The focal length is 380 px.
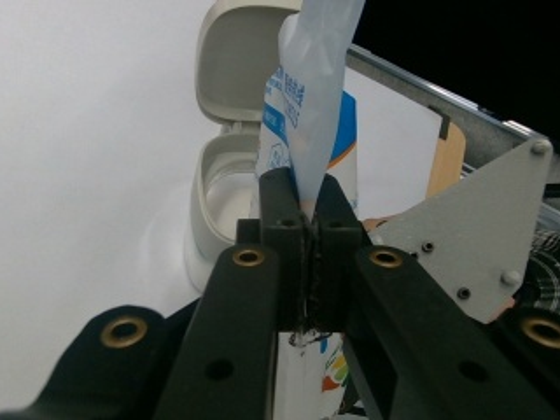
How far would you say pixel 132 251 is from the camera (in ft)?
0.918

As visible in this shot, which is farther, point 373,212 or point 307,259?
point 373,212

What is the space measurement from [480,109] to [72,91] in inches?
57.70

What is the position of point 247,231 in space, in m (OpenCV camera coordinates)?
(-0.009, 0.006, 0.101)

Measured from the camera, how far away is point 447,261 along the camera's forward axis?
15.6cm

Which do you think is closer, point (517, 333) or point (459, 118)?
point (517, 333)

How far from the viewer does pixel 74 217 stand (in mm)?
279

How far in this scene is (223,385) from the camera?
1.93 inches

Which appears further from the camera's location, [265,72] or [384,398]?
[265,72]

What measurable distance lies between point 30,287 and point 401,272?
0.860ft

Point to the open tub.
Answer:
[226,184]

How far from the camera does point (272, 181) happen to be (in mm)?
115

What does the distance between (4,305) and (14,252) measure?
0.120 ft

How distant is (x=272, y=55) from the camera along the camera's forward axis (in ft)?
0.663

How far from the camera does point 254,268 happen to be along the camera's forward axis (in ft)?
0.246

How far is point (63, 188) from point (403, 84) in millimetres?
1373

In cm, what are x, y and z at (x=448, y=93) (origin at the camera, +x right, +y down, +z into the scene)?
(61.7, -42.7, 140.0)

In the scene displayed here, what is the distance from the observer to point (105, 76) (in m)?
0.348
